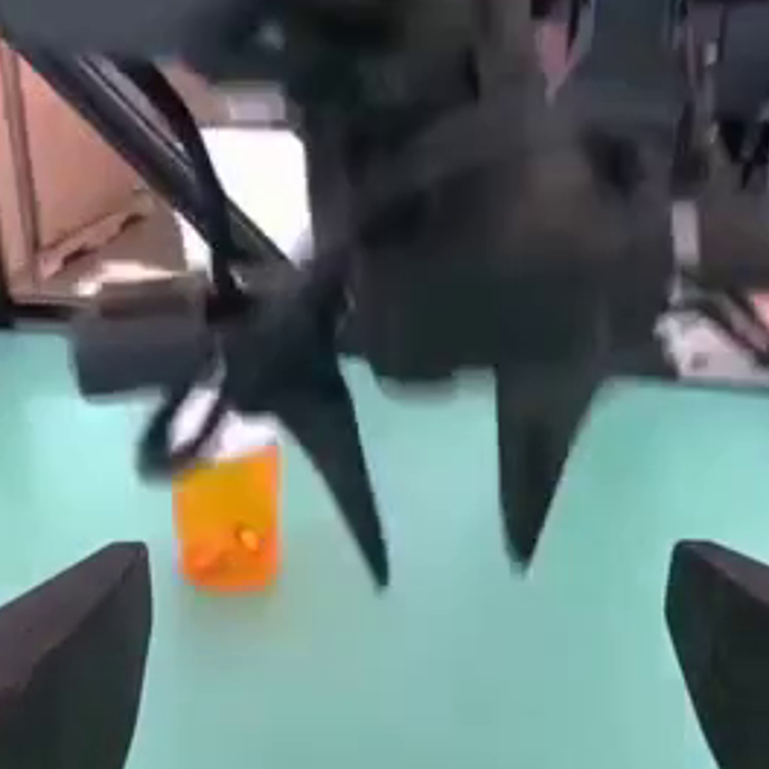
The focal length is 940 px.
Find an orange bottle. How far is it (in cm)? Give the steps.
Pixel: (225, 493)
Edges: (173, 503), (278, 503)
Apparent size = 278 - 173 = 105 px
True size: about 3.7 cm
Depth = focal length * true size / apparent size = 940 * 3.7 / 105 = 33.1 cm
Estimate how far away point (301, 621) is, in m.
0.330
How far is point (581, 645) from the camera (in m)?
0.317
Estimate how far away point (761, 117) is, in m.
3.304
